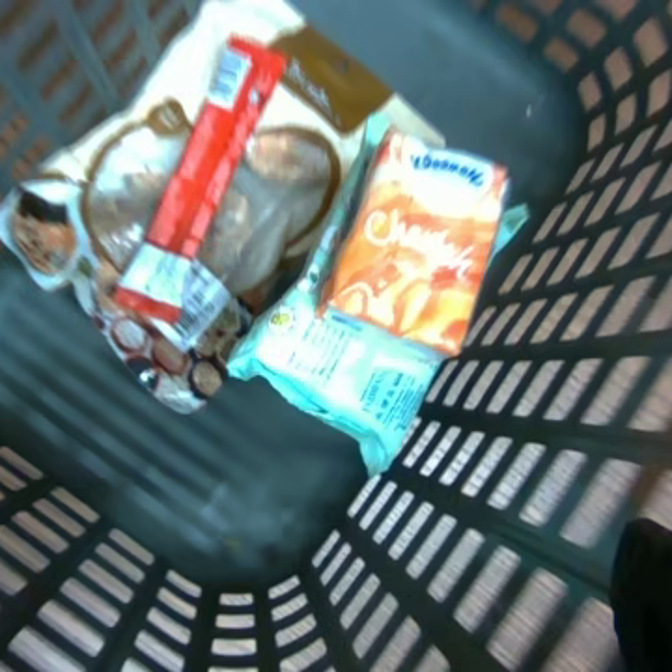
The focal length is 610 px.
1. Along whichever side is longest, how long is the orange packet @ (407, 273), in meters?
0.073 meters
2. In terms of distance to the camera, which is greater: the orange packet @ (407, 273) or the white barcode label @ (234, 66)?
the white barcode label
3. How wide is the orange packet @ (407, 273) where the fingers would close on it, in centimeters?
5.0 centimeters
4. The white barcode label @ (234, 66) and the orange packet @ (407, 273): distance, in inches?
6.7 inches
